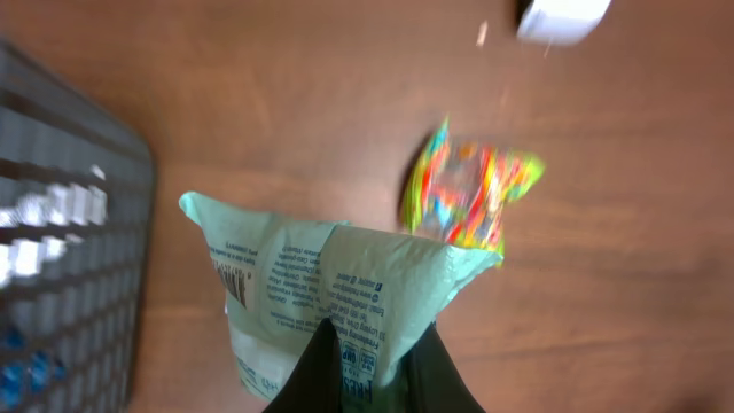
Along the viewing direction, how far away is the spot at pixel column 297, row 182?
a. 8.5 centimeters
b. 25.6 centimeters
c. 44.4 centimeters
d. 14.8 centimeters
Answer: c
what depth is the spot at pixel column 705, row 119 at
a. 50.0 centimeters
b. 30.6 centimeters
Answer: a
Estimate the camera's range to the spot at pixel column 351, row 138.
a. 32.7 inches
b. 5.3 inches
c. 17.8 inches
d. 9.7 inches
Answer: c
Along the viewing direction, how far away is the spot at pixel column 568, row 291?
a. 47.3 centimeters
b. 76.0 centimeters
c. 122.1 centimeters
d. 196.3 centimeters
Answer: a
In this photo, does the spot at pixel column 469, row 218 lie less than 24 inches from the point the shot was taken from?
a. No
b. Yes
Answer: b
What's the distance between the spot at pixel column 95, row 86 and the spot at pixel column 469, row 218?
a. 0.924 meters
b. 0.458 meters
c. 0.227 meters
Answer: b
